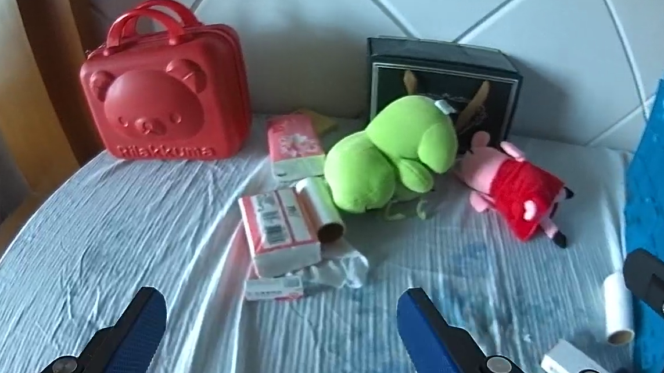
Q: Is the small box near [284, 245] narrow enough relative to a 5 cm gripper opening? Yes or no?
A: No
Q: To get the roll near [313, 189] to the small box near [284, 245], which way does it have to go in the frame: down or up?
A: Down
